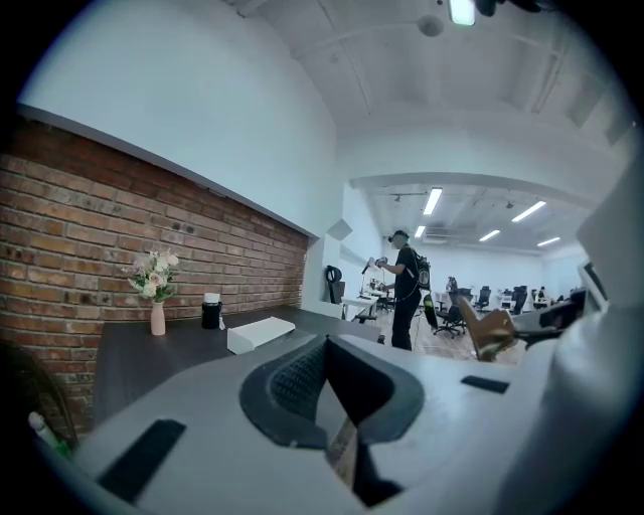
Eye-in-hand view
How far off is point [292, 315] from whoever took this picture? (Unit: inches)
I'd estimate 39.9 inches.

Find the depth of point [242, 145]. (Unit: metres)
0.646 metres.

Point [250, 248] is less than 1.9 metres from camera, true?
yes

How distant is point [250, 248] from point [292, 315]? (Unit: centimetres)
About 54.0 centimetres apart.

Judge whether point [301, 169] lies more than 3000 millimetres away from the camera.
no

